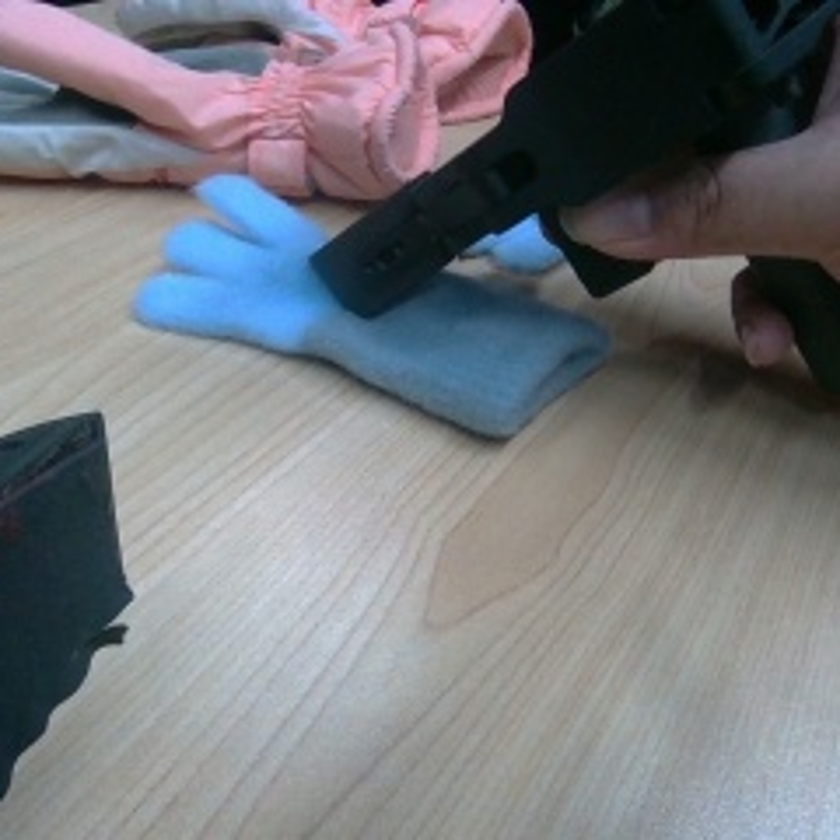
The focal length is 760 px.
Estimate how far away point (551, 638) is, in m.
0.151
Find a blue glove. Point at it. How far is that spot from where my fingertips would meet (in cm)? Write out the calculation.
Where the fingertips would meet: at (477, 471), depth ~ 11.4 cm
Blue glove: at (477, 351), depth ~ 20.5 cm
Forward = object depth - fingertip depth = 20.5 - 11.4 = 9.1 cm
Right of the fingertips ~ 0.8 cm
Down from the fingertips ~ -2.6 cm
Total distance = sqrt(forward**2 + right**2 + down**2) = sqrt(9.1**2 + 0.8**2 + (-2.6)**2) = 9.5 cm
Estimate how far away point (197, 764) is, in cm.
12.7
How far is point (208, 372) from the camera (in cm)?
21.1
